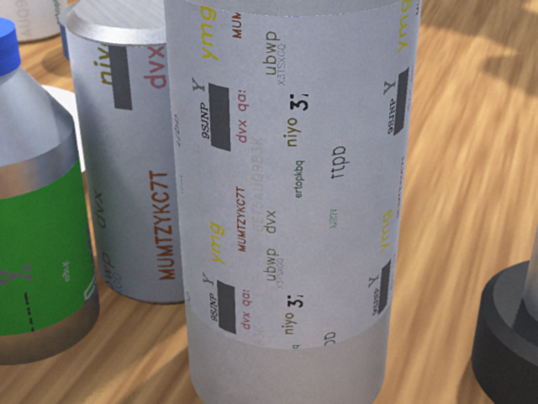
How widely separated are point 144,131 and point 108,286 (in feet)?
0.276

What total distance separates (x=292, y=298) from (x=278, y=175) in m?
0.044

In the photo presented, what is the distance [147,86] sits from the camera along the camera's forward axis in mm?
285

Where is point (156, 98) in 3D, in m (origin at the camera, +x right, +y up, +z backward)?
(-0.041, 0.038, -0.287)

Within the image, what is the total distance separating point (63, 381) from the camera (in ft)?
0.986

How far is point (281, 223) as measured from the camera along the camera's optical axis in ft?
0.761

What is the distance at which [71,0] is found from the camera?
0.725 metres

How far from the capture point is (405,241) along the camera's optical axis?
38.3 centimetres

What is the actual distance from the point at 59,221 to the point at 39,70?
31.6cm

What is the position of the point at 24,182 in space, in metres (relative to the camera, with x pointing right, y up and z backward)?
(-0.084, 0.007, -0.273)

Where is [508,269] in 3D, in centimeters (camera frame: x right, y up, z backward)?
(9.2, -2.6, -30.3)

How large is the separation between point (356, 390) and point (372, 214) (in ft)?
0.237

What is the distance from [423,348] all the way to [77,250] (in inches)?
5.57

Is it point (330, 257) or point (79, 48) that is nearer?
point (330, 257)

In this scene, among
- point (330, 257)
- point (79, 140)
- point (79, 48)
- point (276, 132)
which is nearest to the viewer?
point (276, 132)

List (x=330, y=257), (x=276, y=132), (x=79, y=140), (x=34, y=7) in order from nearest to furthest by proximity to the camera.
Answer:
1. (x=276, y=132)
2. (x=330, y=257)
3. (x=79, y=140)
4. (x=34, y=7)

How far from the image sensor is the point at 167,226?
0.316 metres

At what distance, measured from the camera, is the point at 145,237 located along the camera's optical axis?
0.318 metres

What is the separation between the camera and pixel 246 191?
0.229m

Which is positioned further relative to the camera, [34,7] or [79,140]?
[34,7]

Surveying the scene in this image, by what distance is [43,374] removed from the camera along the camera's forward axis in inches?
11.96
